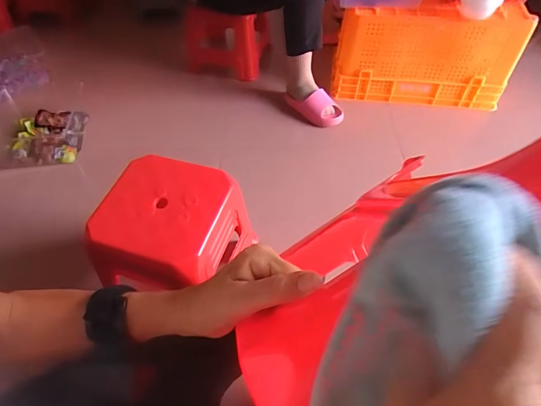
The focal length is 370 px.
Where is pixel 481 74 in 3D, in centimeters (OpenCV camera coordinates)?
(67.3, -41.1, 126.4)

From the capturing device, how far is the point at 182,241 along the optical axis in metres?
0.674

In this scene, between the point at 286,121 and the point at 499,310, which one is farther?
the point at 286,121

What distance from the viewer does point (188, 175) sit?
0.735 m

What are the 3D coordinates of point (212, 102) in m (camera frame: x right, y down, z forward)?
(-0.231, -0.393, 1.436)

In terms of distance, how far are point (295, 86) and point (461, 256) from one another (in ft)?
4.127

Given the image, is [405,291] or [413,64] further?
[413,64]

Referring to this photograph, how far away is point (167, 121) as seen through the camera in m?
1.408

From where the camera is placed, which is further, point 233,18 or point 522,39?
point 233,18

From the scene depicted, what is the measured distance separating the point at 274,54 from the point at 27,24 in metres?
1.112

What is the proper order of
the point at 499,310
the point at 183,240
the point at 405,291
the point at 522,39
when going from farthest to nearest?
the point at 522,39 > the point at 183,240 > the point at 405,291 > the point at 499,310

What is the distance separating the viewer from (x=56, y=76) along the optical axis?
1506mm

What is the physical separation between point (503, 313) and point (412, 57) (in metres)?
1.272

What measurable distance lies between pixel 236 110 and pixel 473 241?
1.305 meters

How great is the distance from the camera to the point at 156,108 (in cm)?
141.1

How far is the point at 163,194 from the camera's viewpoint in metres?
0.713

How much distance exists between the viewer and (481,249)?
0.162 m

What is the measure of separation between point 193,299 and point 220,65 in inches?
53.71

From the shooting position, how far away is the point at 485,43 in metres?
1.195

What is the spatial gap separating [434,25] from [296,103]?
46.6 centimetres

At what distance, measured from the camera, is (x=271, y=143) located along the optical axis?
139.5 centimetres

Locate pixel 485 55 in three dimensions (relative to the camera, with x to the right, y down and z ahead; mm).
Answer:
(659, -457, 1217)

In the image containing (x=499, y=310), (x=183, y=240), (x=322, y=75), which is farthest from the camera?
(x=322, y=75)
